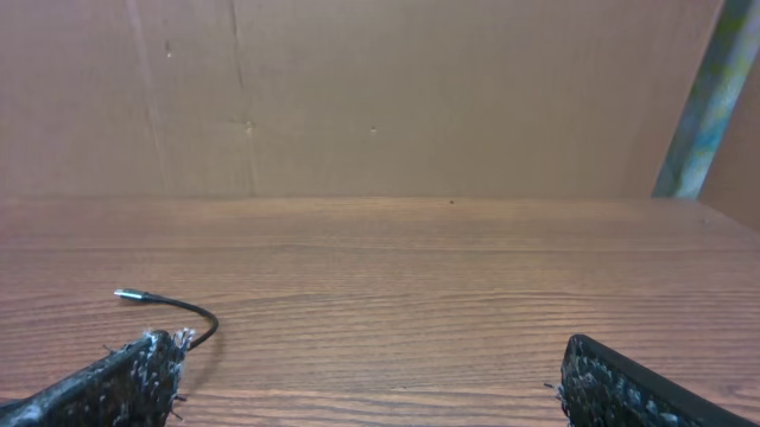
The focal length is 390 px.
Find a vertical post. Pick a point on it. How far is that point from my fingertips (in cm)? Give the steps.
Where the fingertips would meet: at (375, 352), depth ≈ 9.5 cm
Vertical post: at (707, 100), depth ≈ 57.5 cm
Forward = object depth − fingertip depth = 57.5 − 9.5 = 48.0 cm
Right of the fingertips ≈ 49.8 cm
Down from the fingertips ≈ -20.3 cm
Total distance = √(forward² + right² + down²) = √(48.0² + 49.8² + (-20.3)²) = 72.1 cm
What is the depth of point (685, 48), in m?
0.54
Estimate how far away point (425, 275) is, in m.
0.43
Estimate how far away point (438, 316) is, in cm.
37.6
